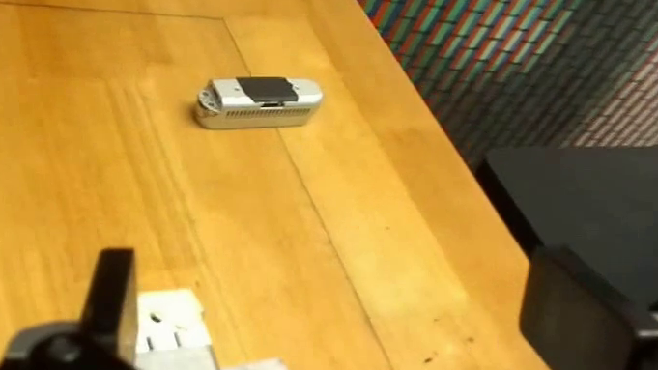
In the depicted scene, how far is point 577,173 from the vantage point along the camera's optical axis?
586mm

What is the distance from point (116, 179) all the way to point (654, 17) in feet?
4.270

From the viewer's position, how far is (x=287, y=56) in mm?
538

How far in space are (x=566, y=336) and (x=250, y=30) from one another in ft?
1.413

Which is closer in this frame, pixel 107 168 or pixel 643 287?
pixel 107 168

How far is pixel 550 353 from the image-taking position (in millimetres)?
159

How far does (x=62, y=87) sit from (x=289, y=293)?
184 mm

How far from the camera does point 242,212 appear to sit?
0.407 meters

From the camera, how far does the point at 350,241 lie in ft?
1.409

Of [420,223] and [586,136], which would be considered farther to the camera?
[586,136]

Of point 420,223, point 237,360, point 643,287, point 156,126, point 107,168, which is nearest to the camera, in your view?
point 237,360

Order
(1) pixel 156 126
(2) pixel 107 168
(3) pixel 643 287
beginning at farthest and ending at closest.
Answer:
(3) pixel 643 287 > (1) pixel 156 126 > (2) pixel 107 168

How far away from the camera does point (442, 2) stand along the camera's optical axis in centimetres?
115.9

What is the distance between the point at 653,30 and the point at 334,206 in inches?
47.87

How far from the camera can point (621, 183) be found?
0.603 metres

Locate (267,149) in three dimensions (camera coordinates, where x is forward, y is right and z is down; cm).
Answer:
(45.4, -4.0, -2.3)

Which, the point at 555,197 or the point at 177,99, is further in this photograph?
the point at 555,197

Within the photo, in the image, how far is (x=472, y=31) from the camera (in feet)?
4.077

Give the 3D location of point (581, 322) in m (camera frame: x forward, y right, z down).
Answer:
(0.147, 0.049, 0.027)

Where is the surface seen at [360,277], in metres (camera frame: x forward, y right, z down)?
(0.412, 0.018, 0.054)

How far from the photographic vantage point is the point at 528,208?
525 mm

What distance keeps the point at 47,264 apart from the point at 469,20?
1.011 m

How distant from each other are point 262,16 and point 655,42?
1152mm
